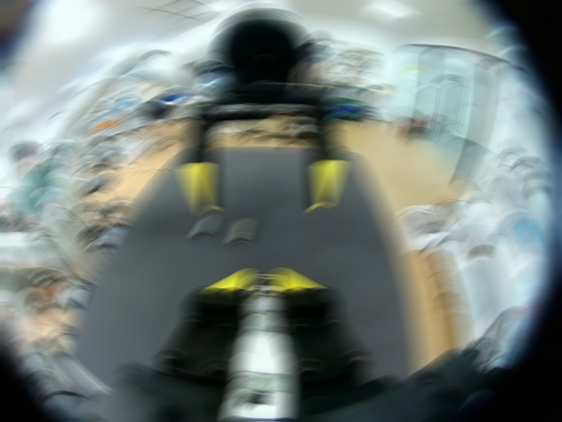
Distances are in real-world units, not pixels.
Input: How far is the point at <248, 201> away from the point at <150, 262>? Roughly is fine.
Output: 27 cm
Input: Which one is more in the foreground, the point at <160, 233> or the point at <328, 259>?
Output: The point at <328, 259>
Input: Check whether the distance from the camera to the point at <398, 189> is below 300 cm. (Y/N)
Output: Y
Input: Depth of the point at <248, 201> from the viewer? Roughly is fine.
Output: 45 cm
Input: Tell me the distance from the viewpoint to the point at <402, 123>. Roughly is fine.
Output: 301 cm
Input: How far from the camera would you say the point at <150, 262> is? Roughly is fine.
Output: 31 cm
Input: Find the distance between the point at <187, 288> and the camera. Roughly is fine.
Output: 28 cm
